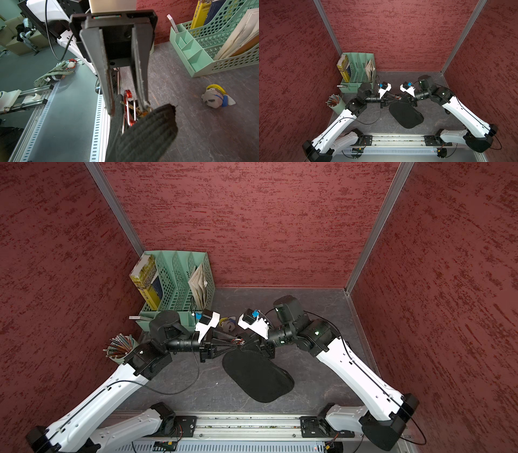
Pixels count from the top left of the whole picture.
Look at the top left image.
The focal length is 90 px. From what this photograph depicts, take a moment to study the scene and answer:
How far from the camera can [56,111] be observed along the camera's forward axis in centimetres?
54.7

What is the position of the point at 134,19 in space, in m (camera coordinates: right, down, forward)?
(0.007, -0.060, 0.097)

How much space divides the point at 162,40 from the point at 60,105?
32.30 inches

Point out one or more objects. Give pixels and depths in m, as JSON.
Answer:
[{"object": "grey plush toy", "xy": [215, 98], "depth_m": 0.340}]

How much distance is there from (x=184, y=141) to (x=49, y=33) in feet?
1.97

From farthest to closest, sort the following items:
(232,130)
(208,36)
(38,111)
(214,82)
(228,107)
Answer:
(38,111) → (208,36) → (214,82) → (228,107) → (232,130)

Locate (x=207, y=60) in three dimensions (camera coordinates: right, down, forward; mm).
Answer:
(365, -77, 414)

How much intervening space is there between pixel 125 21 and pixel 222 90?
0.47 metres

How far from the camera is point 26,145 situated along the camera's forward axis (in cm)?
47.9

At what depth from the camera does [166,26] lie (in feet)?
2.04

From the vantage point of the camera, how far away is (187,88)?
0.44 meters

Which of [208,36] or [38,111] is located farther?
[38,111]

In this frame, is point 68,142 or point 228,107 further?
point 68,142

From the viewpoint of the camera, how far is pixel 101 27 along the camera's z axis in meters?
0.09

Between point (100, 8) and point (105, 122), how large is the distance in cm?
44.7

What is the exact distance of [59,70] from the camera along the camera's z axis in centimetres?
65.1

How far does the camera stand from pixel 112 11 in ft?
0.34

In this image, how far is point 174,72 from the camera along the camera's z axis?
1.645 ft
